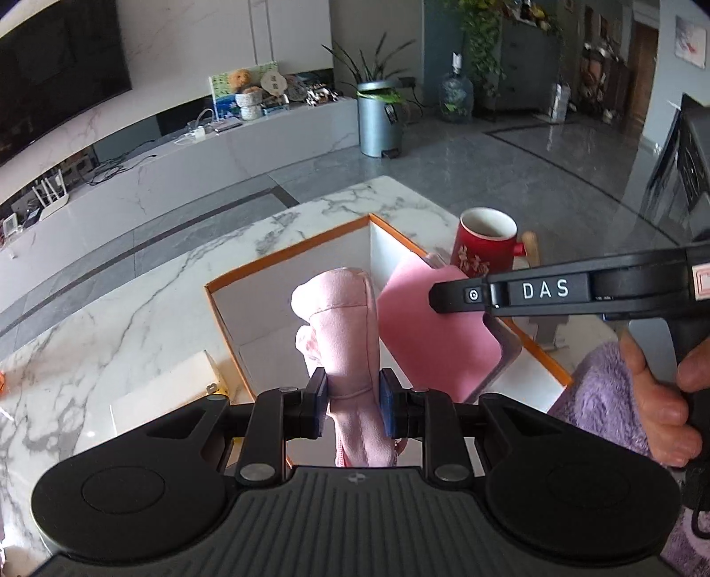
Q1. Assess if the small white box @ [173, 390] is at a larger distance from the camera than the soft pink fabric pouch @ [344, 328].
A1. Yes

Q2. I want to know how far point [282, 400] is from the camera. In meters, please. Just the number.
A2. 0.093

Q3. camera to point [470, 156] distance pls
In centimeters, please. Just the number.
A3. 168.1

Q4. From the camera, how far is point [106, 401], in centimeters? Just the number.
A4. 32.1

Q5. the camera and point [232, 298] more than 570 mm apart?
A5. No

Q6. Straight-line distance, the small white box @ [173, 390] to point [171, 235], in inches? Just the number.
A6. 47.4

